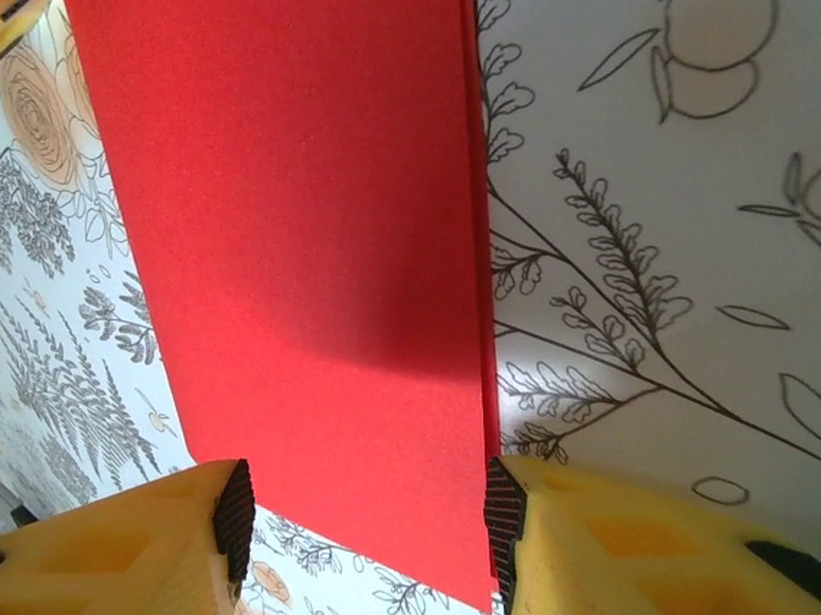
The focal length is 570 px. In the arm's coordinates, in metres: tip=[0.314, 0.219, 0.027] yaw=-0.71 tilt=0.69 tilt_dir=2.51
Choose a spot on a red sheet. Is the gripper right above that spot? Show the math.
Red sheet: pixel (277, 74)
Spot straight below the gripper: (425, 427)
Offset right in the picture ≈ -0.029 m
Offset up in the picture ≈ 0.060 m
Picture right, in the arm's axes = (cos(yaw), sin(yaw)) = (cos(-0.71), sin(-0.71)) = (0.758, -0.652)
Picture up, in the arm's axes = (-sin(yaw), cos(yaw)) = (0.652, 0.758)
Move = offset right * picture right + offset up * picture up = -0.029 * (0.758, -0.652) + 0.060 * (0.652, 0.758) = (0.017, 0.064) m
Goal = tip + move = (0.314, 0.219) + (0.017, 0.064) = (0.331, 0.283) m
Length of the move = sqrt(0.017^2 + 0.064^2) = 0.066 m
Lined up (within 0.02 m)? 0.066 >= 0.02, so no
